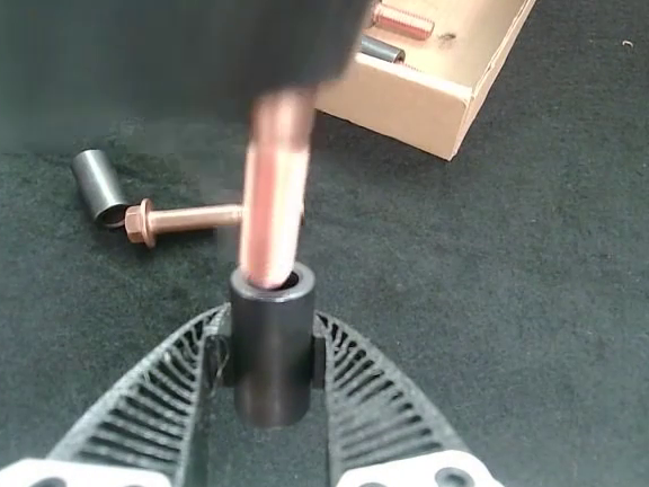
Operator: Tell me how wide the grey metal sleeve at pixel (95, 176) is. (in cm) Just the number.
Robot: 1.6
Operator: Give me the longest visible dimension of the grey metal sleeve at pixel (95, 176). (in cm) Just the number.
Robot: 3.8
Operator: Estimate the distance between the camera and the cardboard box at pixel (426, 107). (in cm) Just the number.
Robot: 21.4
